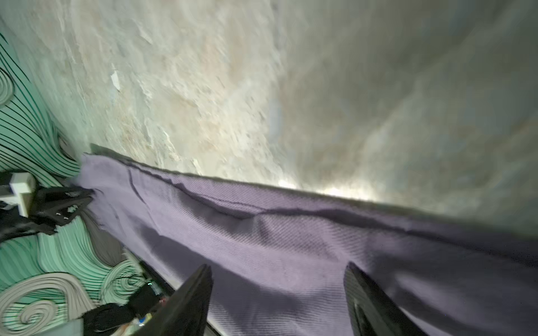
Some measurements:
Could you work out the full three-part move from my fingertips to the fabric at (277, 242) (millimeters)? right: 3 mm, up: 0 mm, forward: 19 mm
